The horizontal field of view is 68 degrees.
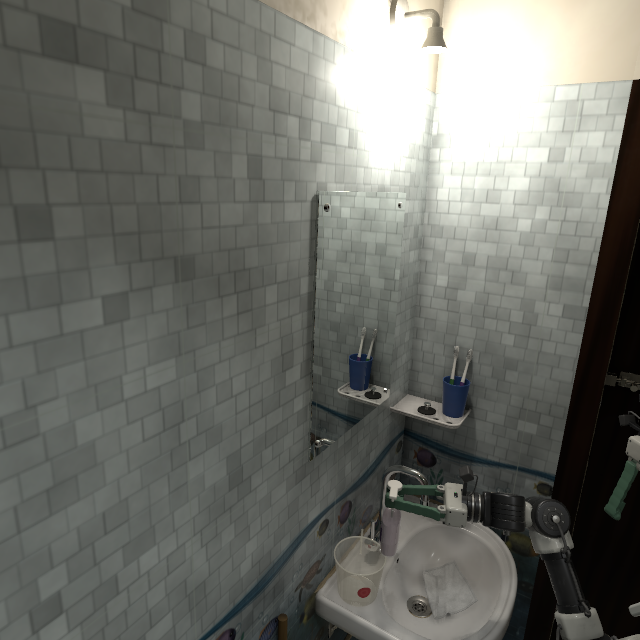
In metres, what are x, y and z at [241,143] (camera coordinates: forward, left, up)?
(0.673, 0.111, 0.249)

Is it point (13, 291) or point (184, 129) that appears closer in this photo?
point (13, 291)

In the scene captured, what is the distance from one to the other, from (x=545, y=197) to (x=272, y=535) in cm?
98.6

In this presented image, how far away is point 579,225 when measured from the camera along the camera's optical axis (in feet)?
3.696

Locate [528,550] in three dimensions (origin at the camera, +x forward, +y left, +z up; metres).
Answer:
(1.366, -0.597, -0.660)

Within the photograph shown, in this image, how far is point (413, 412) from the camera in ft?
4.423

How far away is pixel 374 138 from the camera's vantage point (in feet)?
3.285

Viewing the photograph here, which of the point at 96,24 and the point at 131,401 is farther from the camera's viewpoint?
the point at 131,401

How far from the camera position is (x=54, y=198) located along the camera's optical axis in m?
0.469

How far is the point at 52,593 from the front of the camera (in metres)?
0.545

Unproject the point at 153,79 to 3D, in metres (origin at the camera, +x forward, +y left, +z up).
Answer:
(0.538, 0.188, 0.271)

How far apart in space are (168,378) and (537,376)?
0.990m

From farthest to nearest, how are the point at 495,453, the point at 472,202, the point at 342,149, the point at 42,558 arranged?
the point at 495,453 > the point at 472,202 > the point at 342,149 > the point at 42,558

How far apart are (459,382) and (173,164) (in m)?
1.032

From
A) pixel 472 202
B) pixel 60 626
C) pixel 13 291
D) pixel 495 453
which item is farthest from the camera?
pixel 495 453

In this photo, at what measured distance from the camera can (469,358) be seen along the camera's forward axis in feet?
4.357

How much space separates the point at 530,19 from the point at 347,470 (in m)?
1.145

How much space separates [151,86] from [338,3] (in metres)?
0.447

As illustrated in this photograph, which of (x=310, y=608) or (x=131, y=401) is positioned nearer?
(x=131, y=401)

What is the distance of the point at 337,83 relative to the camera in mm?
849

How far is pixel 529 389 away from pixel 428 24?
94.5 centimetres

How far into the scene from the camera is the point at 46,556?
0.530 metres

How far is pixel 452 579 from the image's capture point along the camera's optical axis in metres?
1.349
